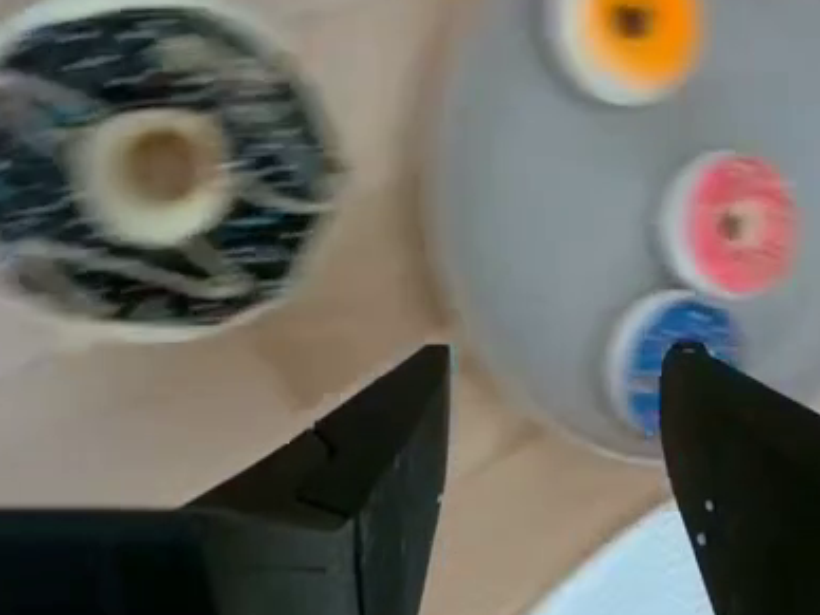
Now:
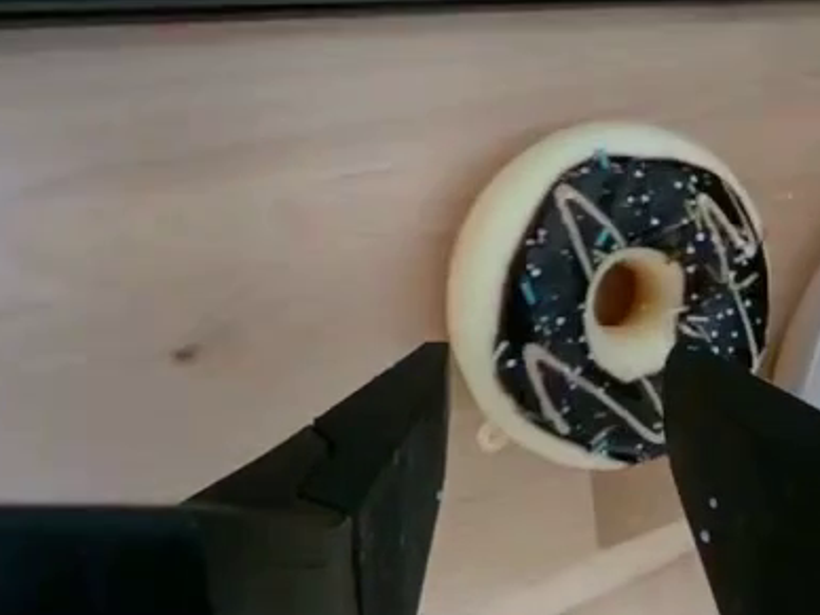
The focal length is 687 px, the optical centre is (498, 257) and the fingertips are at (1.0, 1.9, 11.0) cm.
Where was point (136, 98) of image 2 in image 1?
out of view
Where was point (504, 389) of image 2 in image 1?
[21, 293]
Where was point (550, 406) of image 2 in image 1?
[81, 293]
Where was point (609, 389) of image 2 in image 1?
[148, 259]
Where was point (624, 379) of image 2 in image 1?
[163, 244]
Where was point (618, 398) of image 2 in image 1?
[166, 265]
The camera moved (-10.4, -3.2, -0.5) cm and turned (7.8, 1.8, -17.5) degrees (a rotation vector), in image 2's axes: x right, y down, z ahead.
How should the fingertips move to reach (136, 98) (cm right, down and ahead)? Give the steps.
Match in image 1: out of view, so can't triangulate
Depth by eye: about 13.3 cm
Right of the camera = (x - centre x) * depth / focal length = (136 - 498) * 13.3 / 687 = -7.0 cm
Down from the camera = (y - centre y) * depth / focal length = (98 - 257) * 13.3 / 687 = -3.1 cm
From the fingertips = (right, down, depth) - fingertips = (-7.0, -3.1, 13.3) - (1.0, 1.9, 11.0) = (-8.0, -5.0, 2.3) cm
Would closing now pinch that exact spot? no
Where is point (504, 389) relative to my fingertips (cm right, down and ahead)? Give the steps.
Match in image 1: (21, 293)
Lens distortion: small
Corrected for the turn = (21, 293) rotated by (-7.8, -1.8, 17.5) degrees = (-15, 235)
Parallax in x = -15 - 504 = -519 px
Pixels from centre = -15 - 498 = -513 px
Depth = (focal length * move right - pixels from centre * move ahead) / parallax = (687 * (-10.4) - (-513) * (-0.5)) / (-519) = (-7144.8 - 256.5) / (-519) = -7401.3 / (-519) = 14.3 cm
Right of the camera = (x - centre x) * depth / focal length = (504 - 498) * 14.3 / 687 = 0.1 cm
Down from the camera = (y - centre y) * depth / focal length = (389 - 257) * 14.3 / 687 = 2.7 cm
From the fingertips = (right, down, depth) - fingertips = (0.1, 2.7, 14.3) - (1.0, 1.9, 11.0) = (-0.9, 0.8, 3.3) cm
Would closing now pinch that exact spot? no
